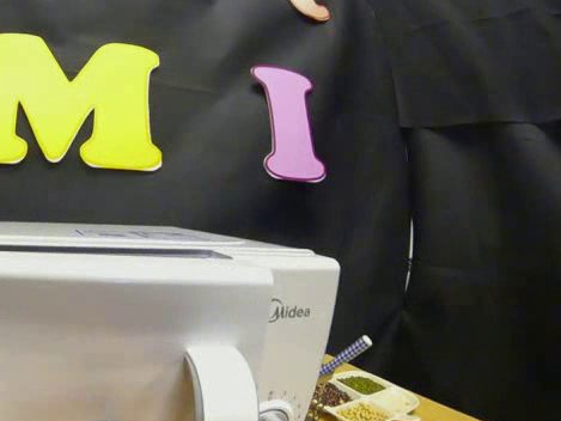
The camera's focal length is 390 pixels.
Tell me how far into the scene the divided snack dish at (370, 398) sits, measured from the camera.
44.8cm

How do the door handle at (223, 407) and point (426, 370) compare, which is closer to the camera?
the door handle at (223, 407)

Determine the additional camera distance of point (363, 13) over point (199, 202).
41.2cm

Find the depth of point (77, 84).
53.7cm

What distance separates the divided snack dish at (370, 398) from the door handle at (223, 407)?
41.6cm

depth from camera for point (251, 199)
70.6cm

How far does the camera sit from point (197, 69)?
68.4cm

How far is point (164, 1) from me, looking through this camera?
66.9cm

